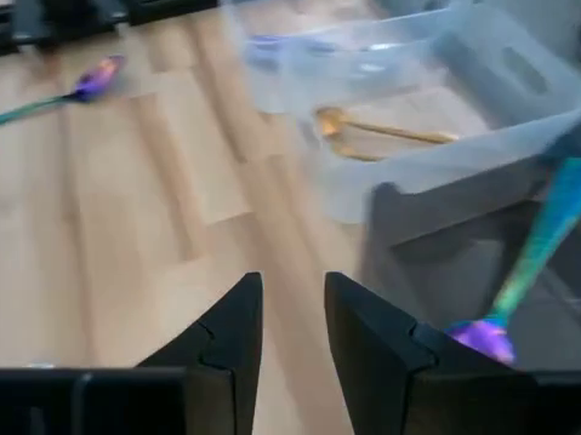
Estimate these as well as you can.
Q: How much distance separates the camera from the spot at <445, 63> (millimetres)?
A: About 392 mm.
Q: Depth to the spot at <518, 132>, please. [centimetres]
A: 26.8 cm from the camera.
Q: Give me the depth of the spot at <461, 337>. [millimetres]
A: Roughly 247 mm from the viewpoint.
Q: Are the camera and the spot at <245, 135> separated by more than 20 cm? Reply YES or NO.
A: YES
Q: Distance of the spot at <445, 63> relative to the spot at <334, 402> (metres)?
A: Roughly 0.327 m.
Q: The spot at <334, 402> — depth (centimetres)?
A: Roughly 24.4 cm from the viewpoint.
